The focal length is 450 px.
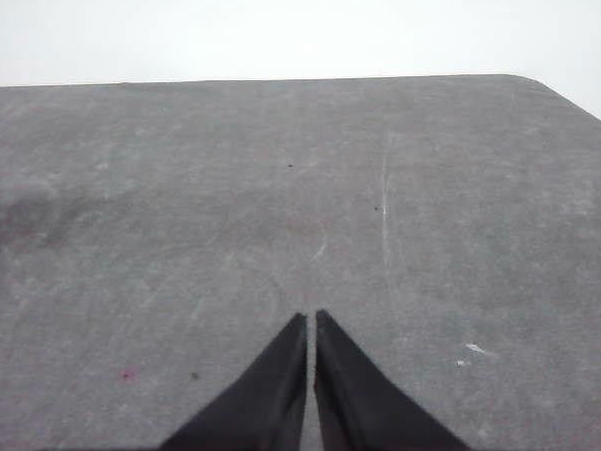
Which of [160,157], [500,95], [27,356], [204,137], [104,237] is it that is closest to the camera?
[27,356]

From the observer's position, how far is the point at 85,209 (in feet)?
1.286

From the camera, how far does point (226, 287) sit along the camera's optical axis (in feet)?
1.010

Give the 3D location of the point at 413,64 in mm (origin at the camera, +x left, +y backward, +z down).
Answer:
(-174, -697, -249)

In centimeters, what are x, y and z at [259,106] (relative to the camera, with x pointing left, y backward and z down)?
(5.4, -60.7, -15.9)

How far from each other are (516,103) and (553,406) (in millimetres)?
479

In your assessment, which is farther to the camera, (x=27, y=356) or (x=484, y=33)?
(x=484, y=33)

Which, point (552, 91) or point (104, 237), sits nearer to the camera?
point (104, 237)

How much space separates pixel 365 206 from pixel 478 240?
0.096 m

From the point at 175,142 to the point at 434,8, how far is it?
1.397 ft

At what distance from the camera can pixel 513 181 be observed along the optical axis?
423 millimetres

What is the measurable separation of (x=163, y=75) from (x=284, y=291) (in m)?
0.521

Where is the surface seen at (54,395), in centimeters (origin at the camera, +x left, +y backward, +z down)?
(12.8, -24.1, 8.8)

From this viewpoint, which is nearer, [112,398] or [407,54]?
[112,398]

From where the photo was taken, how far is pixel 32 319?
28.7cm

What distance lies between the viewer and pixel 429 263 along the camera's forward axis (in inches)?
12.85

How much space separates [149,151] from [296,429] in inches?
17.36

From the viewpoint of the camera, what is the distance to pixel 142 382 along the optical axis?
247 millimetres

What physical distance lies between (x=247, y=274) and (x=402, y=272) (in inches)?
4.28

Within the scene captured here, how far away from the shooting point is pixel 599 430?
21.8 centimetres

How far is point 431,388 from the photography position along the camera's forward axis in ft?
0.789

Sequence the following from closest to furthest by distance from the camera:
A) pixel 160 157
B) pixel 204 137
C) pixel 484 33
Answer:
1. pixel 160 157
2. pixel 204 137
3. pixel 484 33

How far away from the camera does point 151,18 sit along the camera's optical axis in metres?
0.654
